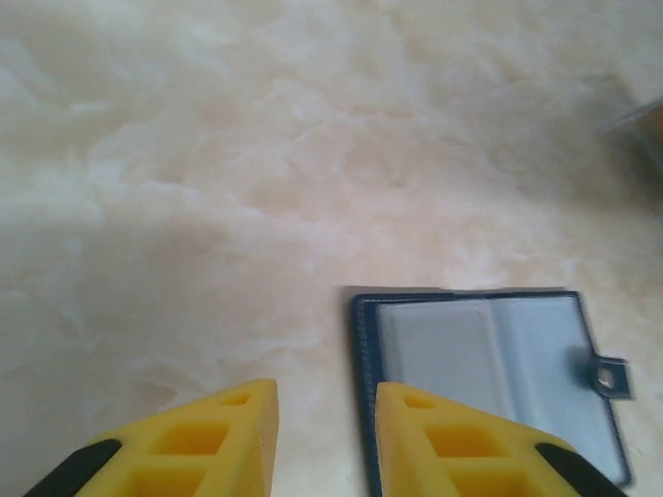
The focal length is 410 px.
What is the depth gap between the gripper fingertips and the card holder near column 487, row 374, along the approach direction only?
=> about 7.3 cm
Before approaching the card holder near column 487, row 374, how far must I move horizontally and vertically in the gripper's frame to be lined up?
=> right: 7.3 cm; down: 6.0 cm
